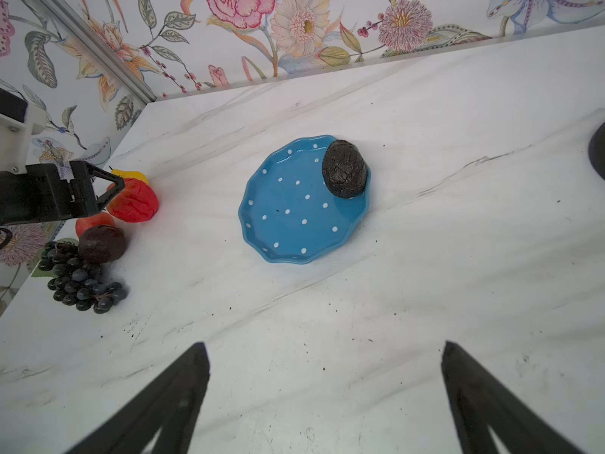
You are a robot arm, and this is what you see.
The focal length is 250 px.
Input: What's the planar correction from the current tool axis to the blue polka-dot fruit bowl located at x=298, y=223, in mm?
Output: left 38 mm; down 75 mm
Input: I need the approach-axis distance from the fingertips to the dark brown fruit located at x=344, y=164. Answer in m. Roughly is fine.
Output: about 0.24 m
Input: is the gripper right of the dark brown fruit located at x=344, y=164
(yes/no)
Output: no
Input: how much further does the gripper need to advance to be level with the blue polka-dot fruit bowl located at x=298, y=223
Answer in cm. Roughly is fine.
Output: about 25 cm
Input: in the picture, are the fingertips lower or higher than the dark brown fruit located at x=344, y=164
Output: lower
